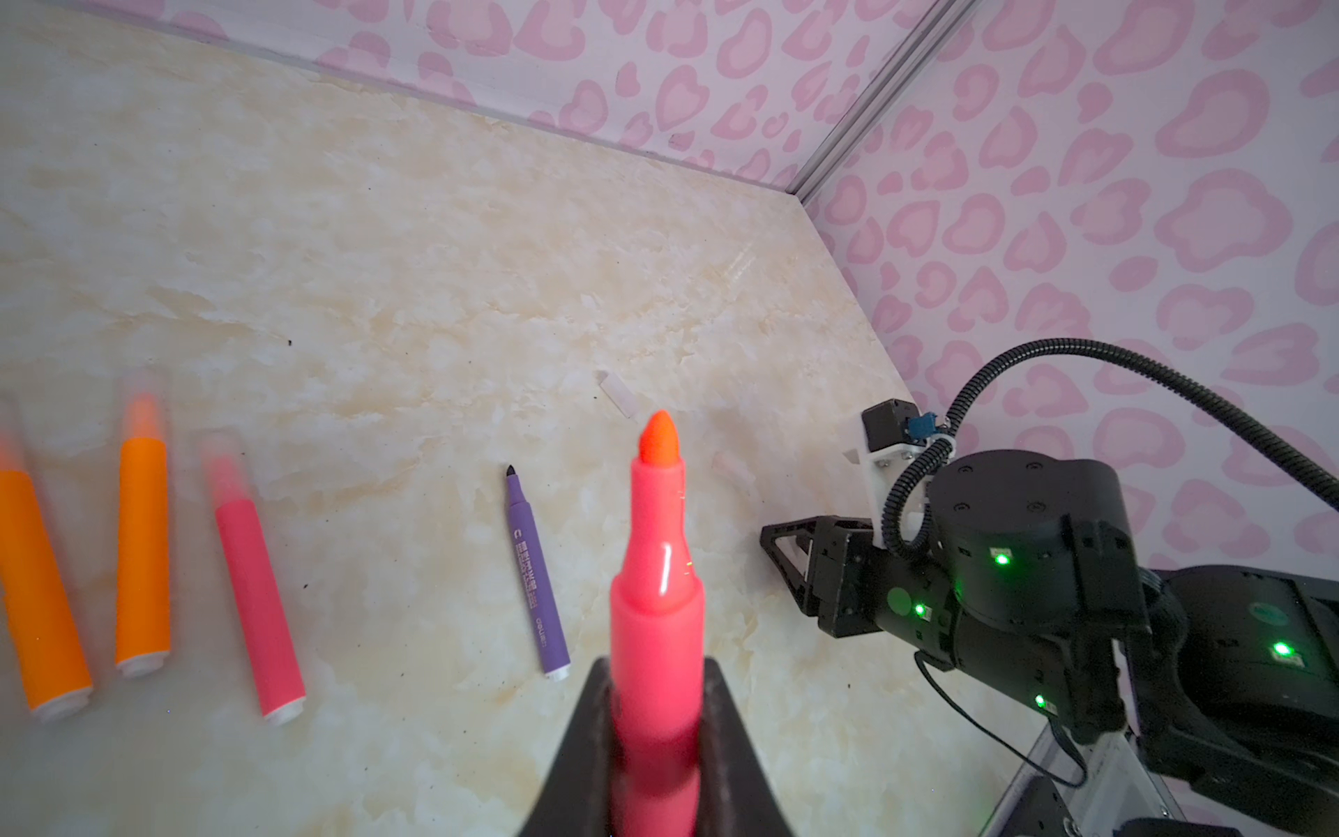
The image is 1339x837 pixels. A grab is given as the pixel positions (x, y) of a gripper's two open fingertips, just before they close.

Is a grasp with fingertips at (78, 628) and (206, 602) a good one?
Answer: Yes

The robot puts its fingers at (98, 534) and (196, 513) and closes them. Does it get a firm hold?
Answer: Yes

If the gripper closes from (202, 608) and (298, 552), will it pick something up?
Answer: Yes

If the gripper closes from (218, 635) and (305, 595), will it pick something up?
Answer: Yes

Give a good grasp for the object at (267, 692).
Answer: [[199, 600], [302, 564]]

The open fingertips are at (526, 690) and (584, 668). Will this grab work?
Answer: No

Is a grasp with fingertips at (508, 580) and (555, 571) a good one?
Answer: Yes

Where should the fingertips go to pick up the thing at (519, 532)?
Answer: [[501, 576], [557, 560]]

